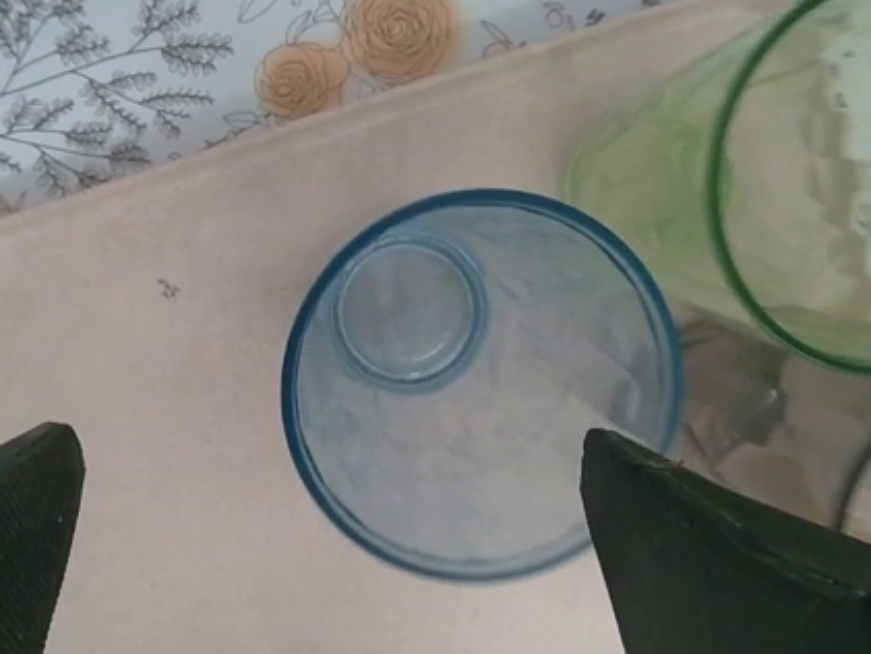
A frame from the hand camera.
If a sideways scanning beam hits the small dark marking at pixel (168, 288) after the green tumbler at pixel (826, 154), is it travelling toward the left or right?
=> Left.
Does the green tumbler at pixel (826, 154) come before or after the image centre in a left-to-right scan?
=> After.
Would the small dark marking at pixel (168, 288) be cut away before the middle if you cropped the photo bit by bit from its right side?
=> No.
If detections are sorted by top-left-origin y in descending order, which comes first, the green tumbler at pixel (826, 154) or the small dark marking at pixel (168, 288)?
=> The small dark marking.
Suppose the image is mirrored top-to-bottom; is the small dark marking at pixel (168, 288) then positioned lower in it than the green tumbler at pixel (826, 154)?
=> No.
